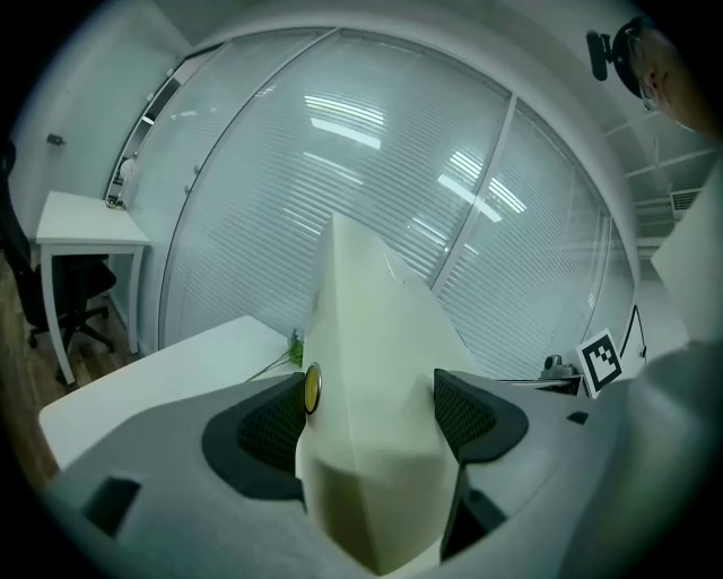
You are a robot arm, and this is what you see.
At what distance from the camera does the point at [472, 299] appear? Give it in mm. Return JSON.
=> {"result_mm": 545}
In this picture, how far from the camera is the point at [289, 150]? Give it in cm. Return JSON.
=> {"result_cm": 48.3}
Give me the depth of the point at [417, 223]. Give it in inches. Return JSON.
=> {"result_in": 20.7}
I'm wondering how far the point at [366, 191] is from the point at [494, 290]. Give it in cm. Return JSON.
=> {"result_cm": 57.1}
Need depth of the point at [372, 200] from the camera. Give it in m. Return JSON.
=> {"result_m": 0.514}
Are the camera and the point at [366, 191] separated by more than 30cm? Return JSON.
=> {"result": true}
